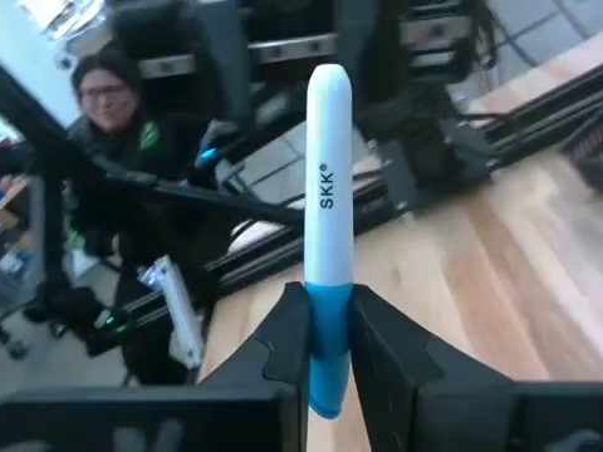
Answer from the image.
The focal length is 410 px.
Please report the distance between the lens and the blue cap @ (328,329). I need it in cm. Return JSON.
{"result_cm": 9.6}

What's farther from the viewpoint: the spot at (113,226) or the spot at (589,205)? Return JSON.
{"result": "spot at (113,226)"}

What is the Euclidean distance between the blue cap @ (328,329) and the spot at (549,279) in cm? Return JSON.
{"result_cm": 31.5}

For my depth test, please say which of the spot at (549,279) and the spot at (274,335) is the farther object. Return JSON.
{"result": "spot at (549,279)"}

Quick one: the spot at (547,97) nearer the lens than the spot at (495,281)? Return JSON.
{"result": false}

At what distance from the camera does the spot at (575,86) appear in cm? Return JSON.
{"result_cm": 46.7}

